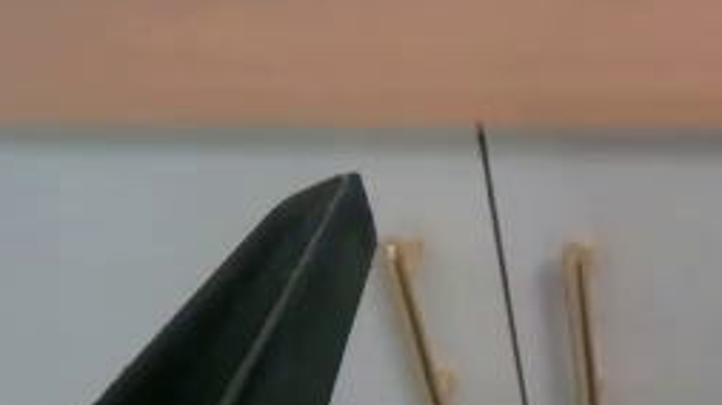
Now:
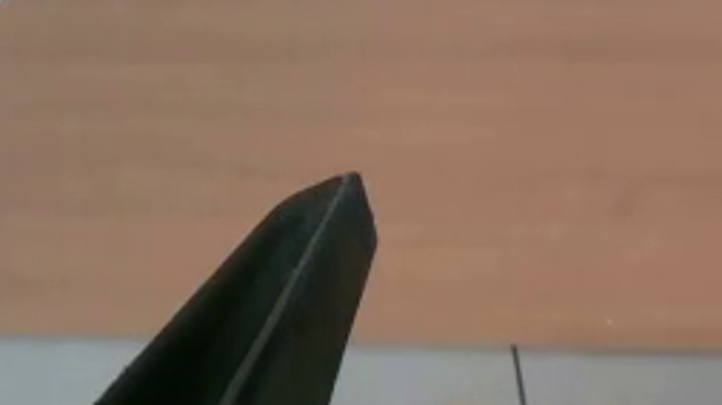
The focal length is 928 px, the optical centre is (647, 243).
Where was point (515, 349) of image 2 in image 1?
[482, 134]
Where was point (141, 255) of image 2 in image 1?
[31, 31]
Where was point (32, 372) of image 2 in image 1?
out of view
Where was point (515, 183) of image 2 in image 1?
out of view
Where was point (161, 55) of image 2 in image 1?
out of view
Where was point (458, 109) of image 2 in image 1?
out of view
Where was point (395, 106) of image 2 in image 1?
out of view
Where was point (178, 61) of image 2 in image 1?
out of view
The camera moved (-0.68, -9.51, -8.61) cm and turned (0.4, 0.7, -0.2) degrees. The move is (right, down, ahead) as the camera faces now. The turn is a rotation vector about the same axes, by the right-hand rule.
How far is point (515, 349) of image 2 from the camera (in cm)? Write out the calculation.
In image 1: (482, 134)
Lens distortion: small
Without the rotation = (482, 134) rotated by (-0.4, -0.7, 0.2) degrees = (471, 140)
Parallax in y = 140 - 349 = -209 px
Pixels from centre = 140 - 243 = -103 px
Depth = (focal length · move down - pixels from centre · move ahead) / parallax = (928 · (-9.51) - (-103) · (-8.61)) / (-209) = (-8825.28 - 886.83) / (-209) = -9712.11 / (-209) = 46.5 cm
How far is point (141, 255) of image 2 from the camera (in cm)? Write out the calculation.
In image 1: (31, 31)
Lens distortion: too large to triangulate
Depth by eye ≈ 47.7 cm
